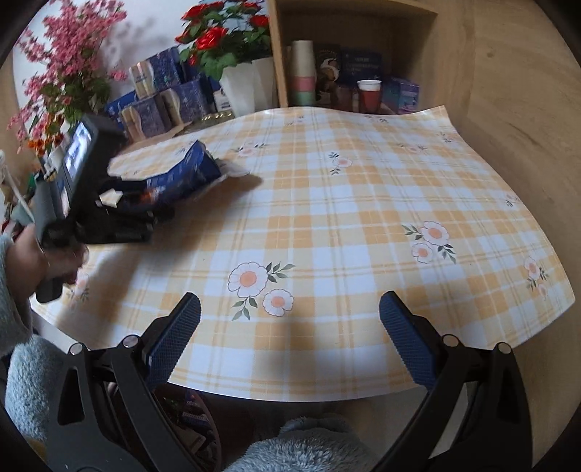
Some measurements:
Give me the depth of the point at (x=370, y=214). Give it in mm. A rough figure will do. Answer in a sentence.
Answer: The distance from the camera to the point at (x=370, y=214) is 250 mm.
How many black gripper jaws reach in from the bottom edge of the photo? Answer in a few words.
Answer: Two jaws
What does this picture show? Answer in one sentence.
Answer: A table with a checked, flower-patterned surface is seen past two black gripper jaws, with a hand holding a black gripper device at the left and flowers, boxes and cups at the back.
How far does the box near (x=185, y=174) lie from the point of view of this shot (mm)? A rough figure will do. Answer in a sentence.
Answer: The camera is separated from the box near (x=185, y=174) by 255 mm.
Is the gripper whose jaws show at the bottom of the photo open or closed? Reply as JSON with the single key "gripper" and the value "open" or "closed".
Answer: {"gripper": "open"}
